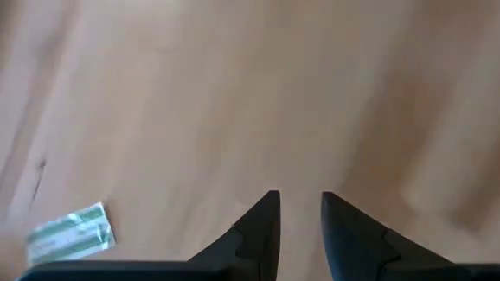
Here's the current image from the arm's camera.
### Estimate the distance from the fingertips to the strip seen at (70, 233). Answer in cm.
21 cm

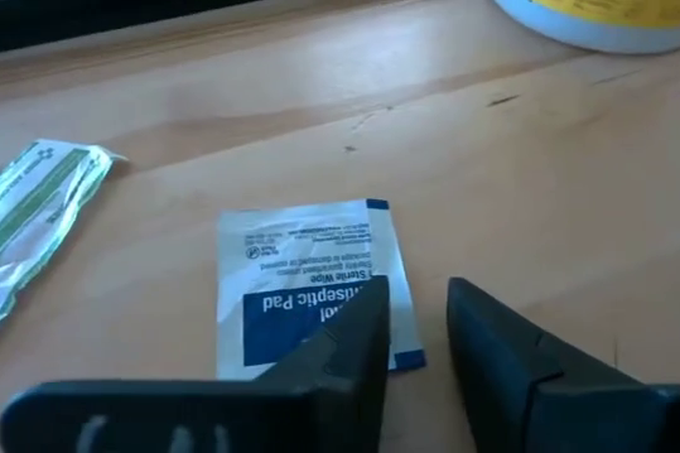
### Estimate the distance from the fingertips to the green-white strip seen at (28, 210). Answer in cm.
13 cm

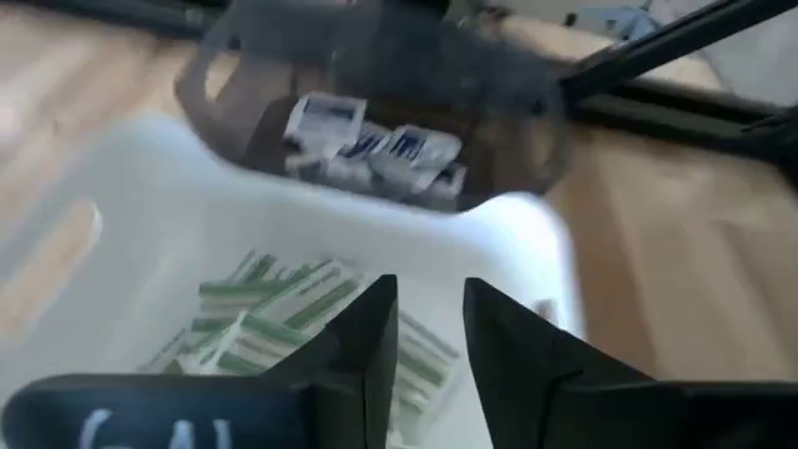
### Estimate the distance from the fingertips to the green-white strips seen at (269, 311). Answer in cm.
12 cm

